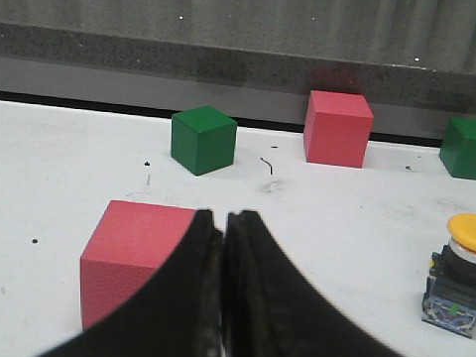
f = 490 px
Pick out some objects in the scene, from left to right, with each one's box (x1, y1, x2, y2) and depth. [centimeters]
red block: [80, 200, 195, 329]; 29.1 cm
green block: [171, 106, 237, 176]; 46.1 cm
red block: [303, 90, 374, 168]; 49.7 cm

